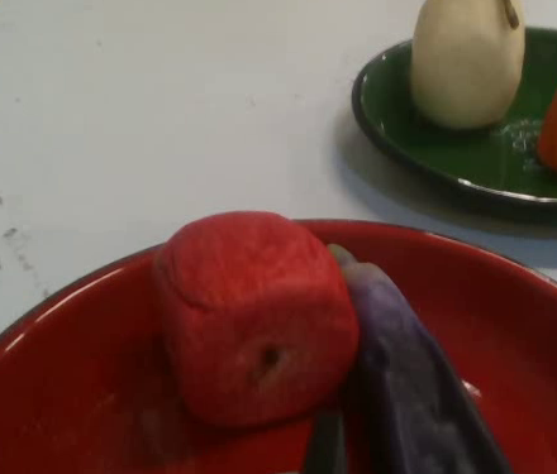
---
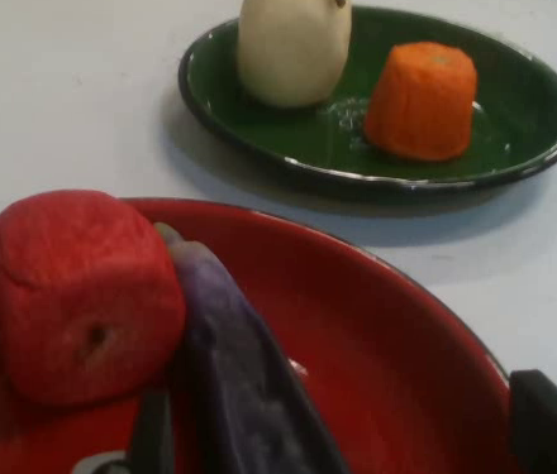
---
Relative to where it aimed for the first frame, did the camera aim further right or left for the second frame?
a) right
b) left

a) right

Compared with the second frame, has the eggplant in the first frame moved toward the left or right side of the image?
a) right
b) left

a) right

